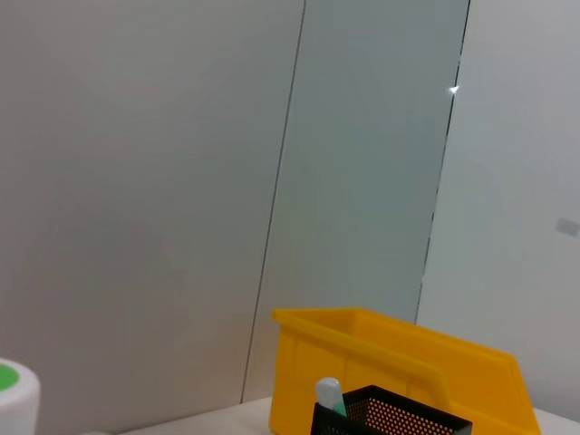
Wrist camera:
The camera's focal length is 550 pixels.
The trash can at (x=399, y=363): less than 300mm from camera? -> nope
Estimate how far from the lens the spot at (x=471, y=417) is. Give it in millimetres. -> It's about 523mm away.
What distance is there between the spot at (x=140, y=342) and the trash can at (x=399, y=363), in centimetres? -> Roughly 22.8cm.
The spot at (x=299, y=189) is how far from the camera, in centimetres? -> That's 63.9cm.
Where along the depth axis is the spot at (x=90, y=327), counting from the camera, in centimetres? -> Approximately 45.8cm.
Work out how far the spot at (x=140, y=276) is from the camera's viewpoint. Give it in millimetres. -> I'd say 488mm.
